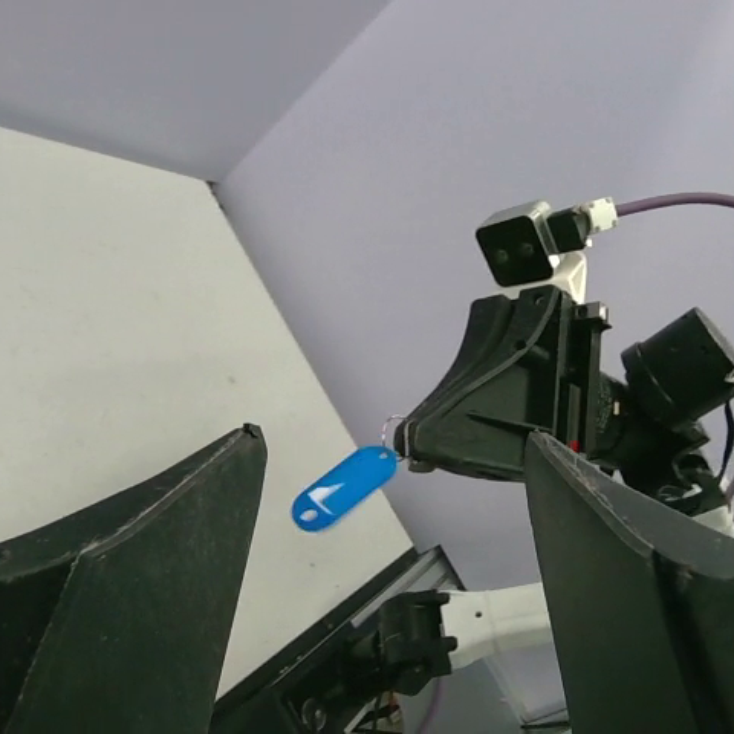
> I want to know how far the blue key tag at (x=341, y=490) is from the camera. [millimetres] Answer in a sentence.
The blue key tag at (x=341, y=490) sits 229 millimetres from the camera.
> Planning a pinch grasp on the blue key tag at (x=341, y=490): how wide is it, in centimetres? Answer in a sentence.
The breadth of the blue key tag at (x=341, y=490) is about 1.7 centimetres.
